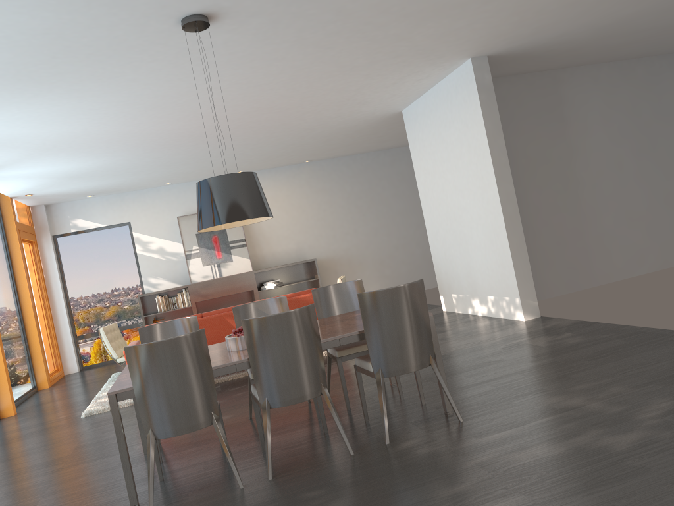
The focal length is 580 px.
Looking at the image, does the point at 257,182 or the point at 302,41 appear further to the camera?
the point at 302,41

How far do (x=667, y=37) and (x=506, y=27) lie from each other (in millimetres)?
3299

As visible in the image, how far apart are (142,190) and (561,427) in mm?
9674

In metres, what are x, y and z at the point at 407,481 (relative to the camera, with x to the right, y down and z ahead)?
(0.37, 1.23, 3.08)

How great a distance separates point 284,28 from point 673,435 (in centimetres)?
397

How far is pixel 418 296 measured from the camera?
383cm

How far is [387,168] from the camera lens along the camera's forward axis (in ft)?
41.4

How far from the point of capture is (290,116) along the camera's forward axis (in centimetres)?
788

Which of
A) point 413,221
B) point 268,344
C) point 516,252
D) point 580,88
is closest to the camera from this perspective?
point 268,344

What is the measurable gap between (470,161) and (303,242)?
5398mm

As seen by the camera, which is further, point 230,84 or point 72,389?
point 72,389

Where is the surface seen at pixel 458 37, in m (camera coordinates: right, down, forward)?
(1.25, -2.16, 5.99)

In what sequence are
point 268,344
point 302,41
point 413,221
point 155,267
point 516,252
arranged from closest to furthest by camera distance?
point 268,344 → point 302,41 → point 516,252 → point 155,267 → point 413,221

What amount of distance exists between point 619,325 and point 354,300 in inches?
103

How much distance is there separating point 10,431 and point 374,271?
7536mm

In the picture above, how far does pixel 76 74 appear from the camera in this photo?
4903mm

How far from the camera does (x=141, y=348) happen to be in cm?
337

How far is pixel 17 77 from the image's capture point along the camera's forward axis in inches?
185

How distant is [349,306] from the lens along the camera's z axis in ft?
17.2

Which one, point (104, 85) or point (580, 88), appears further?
point (580, 88)

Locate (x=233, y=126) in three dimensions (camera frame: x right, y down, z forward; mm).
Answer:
(-1373, -1620, 7777)

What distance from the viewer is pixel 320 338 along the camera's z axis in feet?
12.8

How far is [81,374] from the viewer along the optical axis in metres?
10.3
